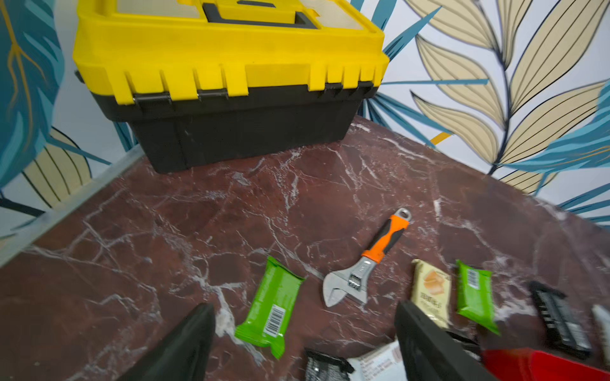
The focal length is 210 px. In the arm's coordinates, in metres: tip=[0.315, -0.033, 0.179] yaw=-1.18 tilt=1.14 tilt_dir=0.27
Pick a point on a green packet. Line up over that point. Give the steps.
Green packet: at (271, 310)
Going straight down, the gripper lands at: (263, 341)
Gap right in the image ≈ 0.005 m
Gap up in the image ≈ 0.026 m
Image right, in the arm's axes = (cos(yaw), sin(yaw)) = (cos(-1.18), sin(-1.18)) = (0.381, -0.925)
Image up, in the arm's axes = (-sin(yaw), cos(yaw)) = (0.925, 0.381)
Move = gap right · image right + gap up · image up = 0.005 · (0.381, -0.925) + 0.026 · (0.925, 0.381) = (0.026, 0.005) m
Target = tip + move = (0.315, -0.033) + (0.026, 0.005) = (0.341, -0.028) m
Distance to move = √(0.026² + 0.005²) = 0.026 m
Lined up before moving (within 0.02 m)? 0.026 ≥ 0.02, so no
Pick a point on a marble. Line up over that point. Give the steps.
Marble: at (231, 214)
Going straight down, the gripper lands at: (263, 341)
Gap right in the image ≈ -0.059 m
Gap up in the image ≈ 0.139 m
Image right, in the arm's axes = (cos(yaw), sin(yaw)) = (cos(-1.18), sin(-1.18)) = (0.381, -0.925)
Image up, in the arm's axes = (-sin(yaw), cos(yaw)) = (0.925, 0.381)
Move = gap right · image right + gap up · image up = -0.059 · (0.381, -0.925) + 0.139 · (0.925, 0.381) = (0.106, 0.108) m
Target = tip + move = (0.315, -0.033) + (0.106, 0.108) = (0.421, 0.075) m
Distance to move = √(0.106² + 0.108²) = 0.151 m
Lined up before moving (within 0.02 m)? 0.151 ≥ 0.02, so no
